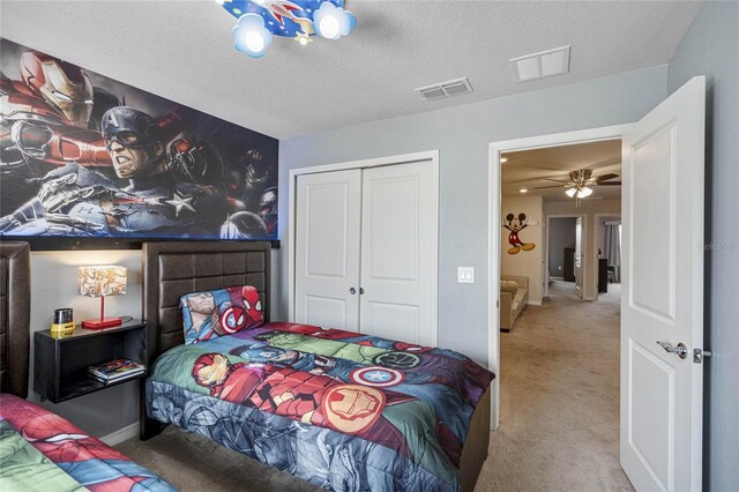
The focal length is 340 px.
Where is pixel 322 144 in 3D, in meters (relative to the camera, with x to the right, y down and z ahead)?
(-0.48, -1.05, 3.49)

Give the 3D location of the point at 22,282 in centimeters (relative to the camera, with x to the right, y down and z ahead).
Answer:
(-194, 20, 189)

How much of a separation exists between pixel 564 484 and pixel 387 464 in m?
1.36

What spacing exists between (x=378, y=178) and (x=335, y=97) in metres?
0.84

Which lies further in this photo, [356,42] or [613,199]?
[613,199]

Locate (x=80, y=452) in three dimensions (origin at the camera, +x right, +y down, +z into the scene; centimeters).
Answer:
(-109, 77, 127)

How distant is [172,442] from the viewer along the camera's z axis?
239 cm

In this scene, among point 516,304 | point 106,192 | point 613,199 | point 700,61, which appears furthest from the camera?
point 613,199

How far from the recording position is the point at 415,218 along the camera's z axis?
3.02 meters

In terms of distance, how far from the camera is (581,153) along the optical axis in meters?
4.07

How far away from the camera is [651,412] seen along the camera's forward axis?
1777 millimetres

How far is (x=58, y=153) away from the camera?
6.97ft

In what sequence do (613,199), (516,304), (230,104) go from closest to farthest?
(230,104) < (516,304) < (613,199)

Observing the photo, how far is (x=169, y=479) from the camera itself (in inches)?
79.0

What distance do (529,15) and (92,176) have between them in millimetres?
2822

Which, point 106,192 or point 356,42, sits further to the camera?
point 106,192

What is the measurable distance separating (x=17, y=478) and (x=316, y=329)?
1.86 meters

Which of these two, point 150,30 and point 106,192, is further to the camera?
point 106,192

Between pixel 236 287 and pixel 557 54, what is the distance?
2.94 m

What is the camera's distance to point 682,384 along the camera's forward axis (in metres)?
1.49

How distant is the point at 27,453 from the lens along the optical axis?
4.02 feet

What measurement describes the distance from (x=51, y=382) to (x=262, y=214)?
83.8 inches

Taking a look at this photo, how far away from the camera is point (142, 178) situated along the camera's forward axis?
8.36 feet
